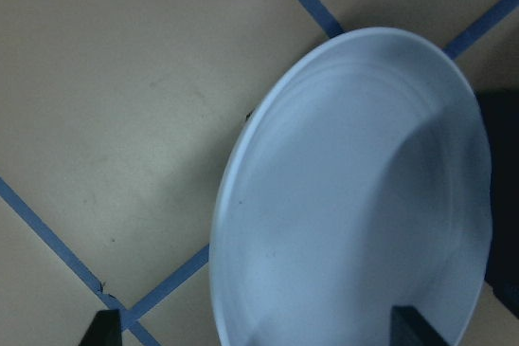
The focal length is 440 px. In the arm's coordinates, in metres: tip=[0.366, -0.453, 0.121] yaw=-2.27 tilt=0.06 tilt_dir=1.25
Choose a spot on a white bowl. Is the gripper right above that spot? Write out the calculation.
White bowl: at (351, 214)
Spot straight below the gripper: (249, 244)
Gap right in the image ≈ 0.062 m
Gap up in the image ≈ 0.008 m
Image right, in the arm's axes = (cos(yaw), sin(yaw)) = (cos(-2.27), sin(-2.27)) = (-0.644, -0.765)
Image up, in the arm's axes = (-sin(yaw), cos(yaw)) = (0.765, -0.644)
Move = gap right × image right + gap up × image up = 0.062 × (-0.644, -0.765) + 0.008 × (0.765, -0.644) = (-0.034, -0.053) m
New position = tip + move = (0.366, -0.453) + (-0.034, -0.053) = (0.332, -0.506) m
Length of the move = √((-0.034)² + (-0.053)²) = 0.063 m
Lined up (within 0.02 m)? 0.063 ≥ 0.02, so no
